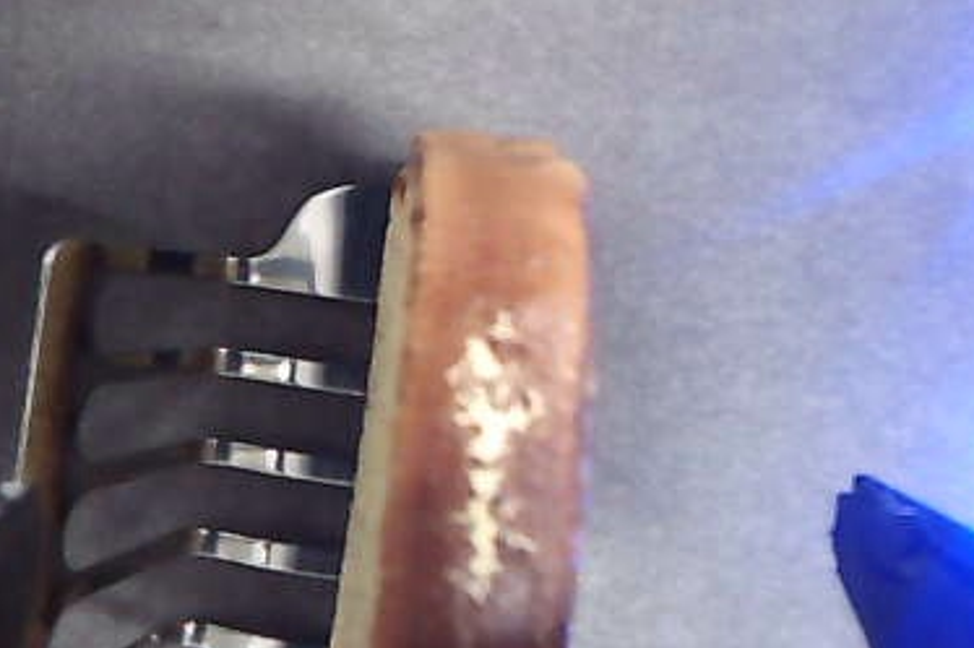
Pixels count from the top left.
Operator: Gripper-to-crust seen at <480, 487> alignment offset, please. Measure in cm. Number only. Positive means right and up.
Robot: (0.3, 2.4)
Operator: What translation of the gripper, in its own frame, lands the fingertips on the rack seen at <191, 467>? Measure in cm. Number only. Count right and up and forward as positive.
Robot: (-5.3, -5.1, 10.2)
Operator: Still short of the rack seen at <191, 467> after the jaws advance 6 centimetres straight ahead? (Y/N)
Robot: Y
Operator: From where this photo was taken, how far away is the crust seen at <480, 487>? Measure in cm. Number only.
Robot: 9.3
